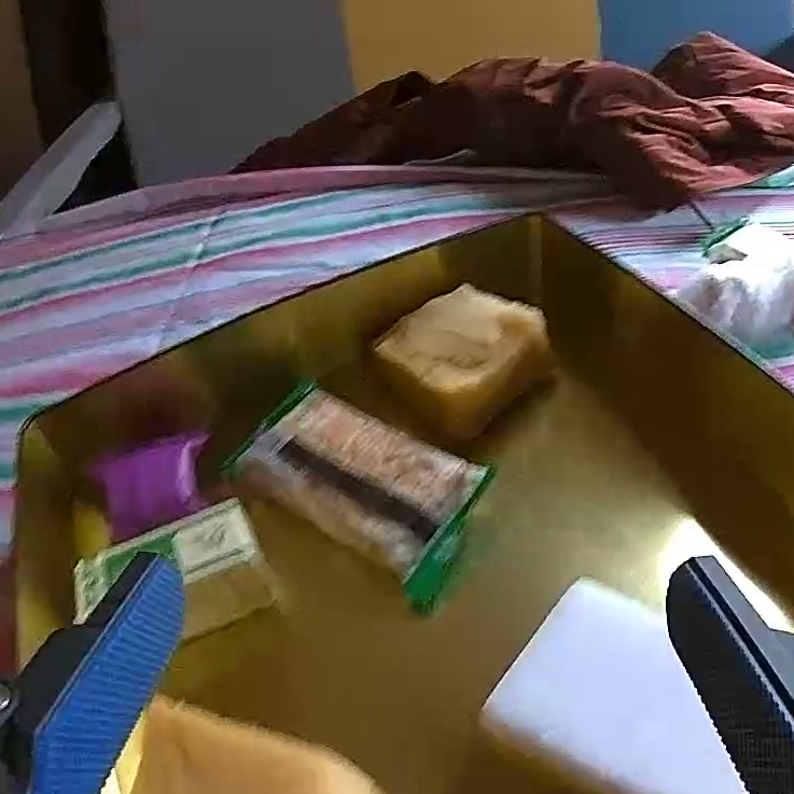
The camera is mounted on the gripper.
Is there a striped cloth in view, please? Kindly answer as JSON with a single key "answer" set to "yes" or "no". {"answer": "yes"}
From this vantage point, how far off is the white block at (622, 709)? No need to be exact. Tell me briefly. The white block at (622, 709) sits 166 millimeters from the camera.
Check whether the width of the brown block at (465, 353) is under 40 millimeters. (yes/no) no
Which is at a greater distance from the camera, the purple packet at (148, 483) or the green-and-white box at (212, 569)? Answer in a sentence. Of the pair the purple packet at (148, 483) and the green-and-white box at (212, 569), the one farther out is the purple packet.
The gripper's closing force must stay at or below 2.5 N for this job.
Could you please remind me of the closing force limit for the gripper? The closing force limit for the gripper is 2.5 N.
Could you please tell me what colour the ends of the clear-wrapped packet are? Green
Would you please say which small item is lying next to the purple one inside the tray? The green-and-white box is lying next to the purple item.
